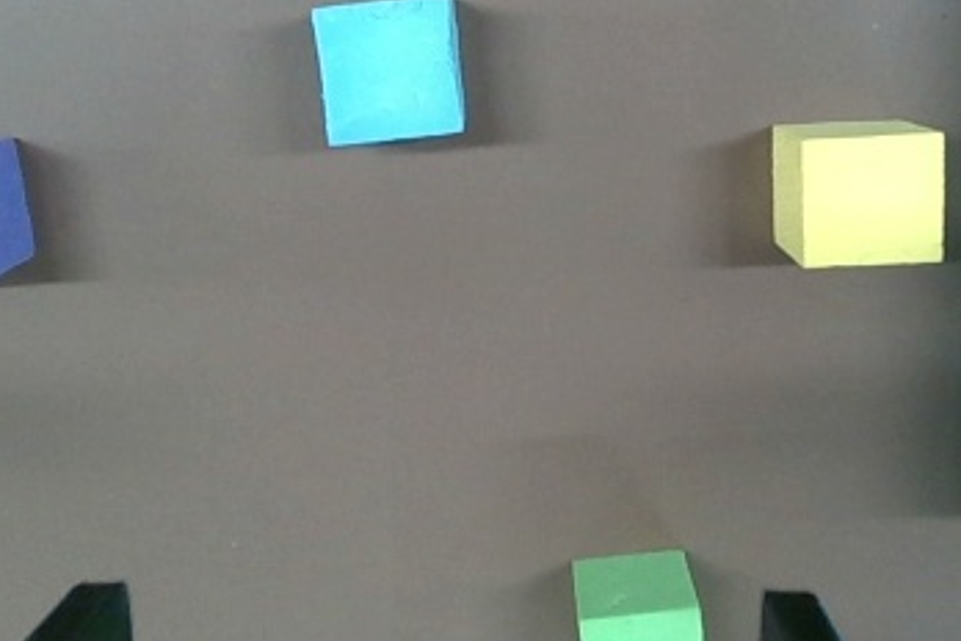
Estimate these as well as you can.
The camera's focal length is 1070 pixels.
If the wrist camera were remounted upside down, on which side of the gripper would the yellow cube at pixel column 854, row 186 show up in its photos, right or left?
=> left
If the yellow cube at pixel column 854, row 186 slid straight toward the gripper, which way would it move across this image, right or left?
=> left
